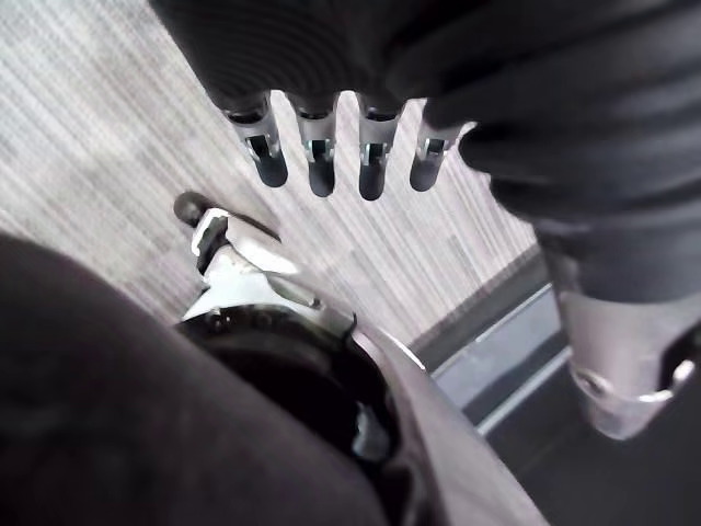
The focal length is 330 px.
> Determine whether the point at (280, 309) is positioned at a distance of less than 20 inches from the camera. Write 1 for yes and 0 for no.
1
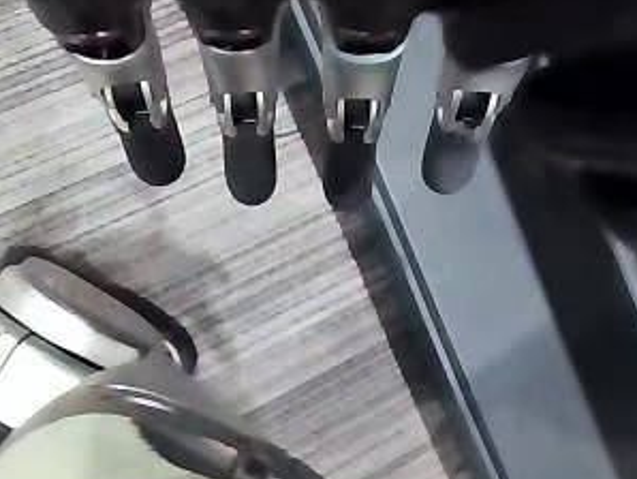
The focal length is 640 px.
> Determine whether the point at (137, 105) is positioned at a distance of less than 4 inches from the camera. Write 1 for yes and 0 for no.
0
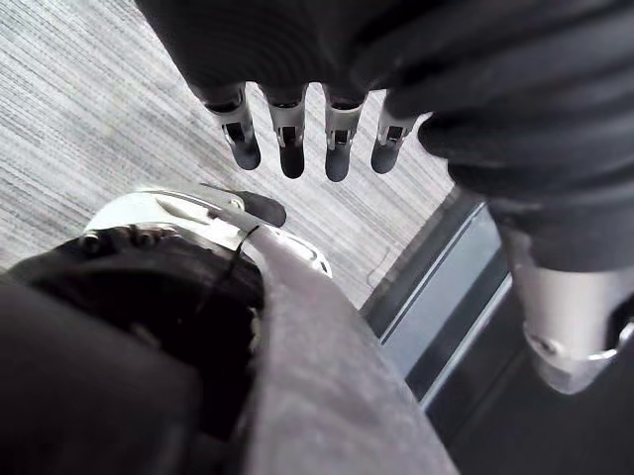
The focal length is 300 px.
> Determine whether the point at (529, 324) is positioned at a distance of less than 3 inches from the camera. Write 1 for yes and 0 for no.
0
